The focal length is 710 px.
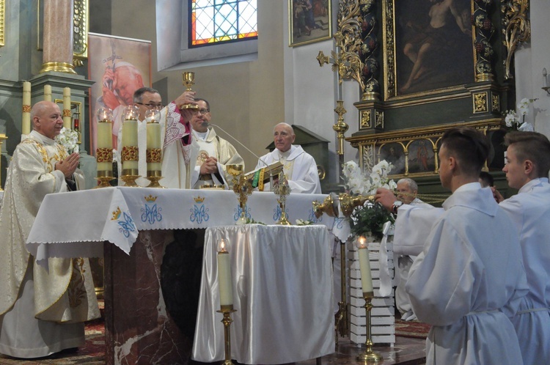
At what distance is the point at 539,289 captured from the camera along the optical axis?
3.24m

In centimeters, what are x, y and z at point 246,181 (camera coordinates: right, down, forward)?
(-18, -1, 446)

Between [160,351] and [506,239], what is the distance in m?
2.43

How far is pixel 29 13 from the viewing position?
36.0 ft

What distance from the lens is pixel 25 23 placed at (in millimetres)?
10953

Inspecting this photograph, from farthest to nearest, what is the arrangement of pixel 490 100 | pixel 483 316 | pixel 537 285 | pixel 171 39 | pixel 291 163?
pixel 171 39, pixel 490 100, pixel 291 163, pixel 537 285, pixel 483 316

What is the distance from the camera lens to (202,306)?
4.21 m

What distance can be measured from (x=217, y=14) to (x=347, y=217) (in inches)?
333

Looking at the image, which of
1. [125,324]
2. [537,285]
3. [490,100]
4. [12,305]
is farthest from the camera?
[490,100]

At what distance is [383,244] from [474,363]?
2.79 metres

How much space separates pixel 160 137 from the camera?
4.59 m

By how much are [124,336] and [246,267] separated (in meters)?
0.86

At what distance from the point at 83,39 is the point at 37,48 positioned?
32.5 inches

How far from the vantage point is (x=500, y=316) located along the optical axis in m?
2.76

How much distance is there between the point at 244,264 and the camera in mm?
4098

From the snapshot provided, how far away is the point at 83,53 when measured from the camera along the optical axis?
11.4 metres

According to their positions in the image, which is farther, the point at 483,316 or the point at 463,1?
the point at 463,1

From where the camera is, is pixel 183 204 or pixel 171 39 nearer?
pixel 183 204

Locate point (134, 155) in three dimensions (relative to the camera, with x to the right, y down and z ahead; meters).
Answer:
(-0.88, -0.17, 4.44)

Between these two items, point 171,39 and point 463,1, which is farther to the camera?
point 171,39

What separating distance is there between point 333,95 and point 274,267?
266 inches

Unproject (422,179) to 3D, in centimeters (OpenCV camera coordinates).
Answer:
(192, -3, 926)

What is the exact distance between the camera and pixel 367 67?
10.1 metres
